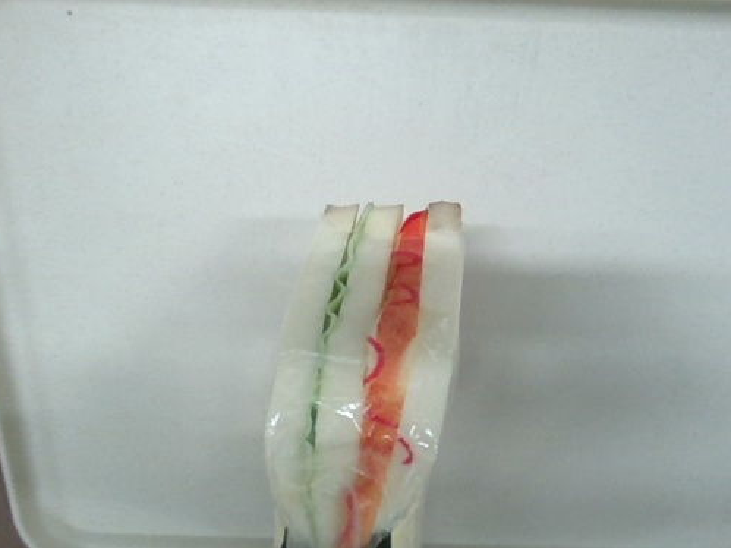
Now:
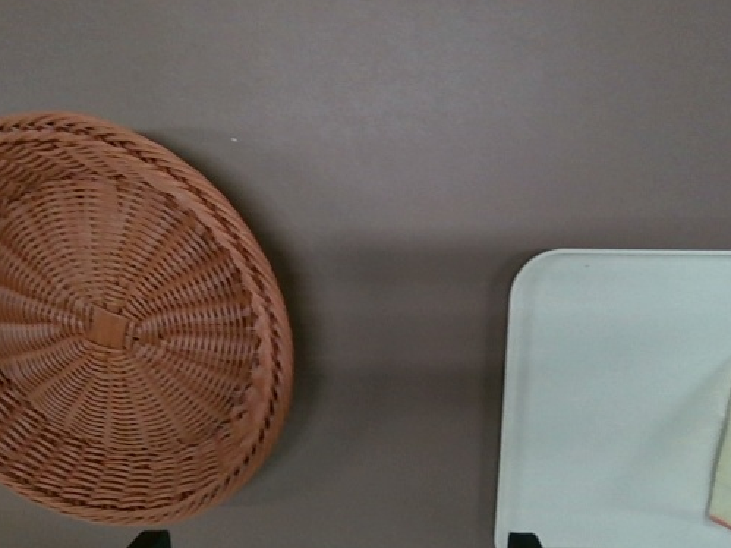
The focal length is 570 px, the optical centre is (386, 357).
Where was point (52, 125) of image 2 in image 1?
out of view
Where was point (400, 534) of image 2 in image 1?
out of view
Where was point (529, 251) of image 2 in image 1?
out of view
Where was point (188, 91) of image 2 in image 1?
out of view
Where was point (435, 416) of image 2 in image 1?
out of view
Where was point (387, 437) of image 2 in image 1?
out of view
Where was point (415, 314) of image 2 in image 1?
out of view
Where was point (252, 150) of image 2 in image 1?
out of view
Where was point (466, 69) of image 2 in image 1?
out of view
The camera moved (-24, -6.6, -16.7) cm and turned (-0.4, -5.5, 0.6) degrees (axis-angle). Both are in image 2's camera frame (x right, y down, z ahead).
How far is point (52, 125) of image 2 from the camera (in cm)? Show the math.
Same point in image 1: out of view, so can't triangulate
Depth by eye ≈ 33.8 cm
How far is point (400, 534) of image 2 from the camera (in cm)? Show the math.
Same point in image 1: out of view, so can't triangulate
Depth by eye ≈ 48.0 cm
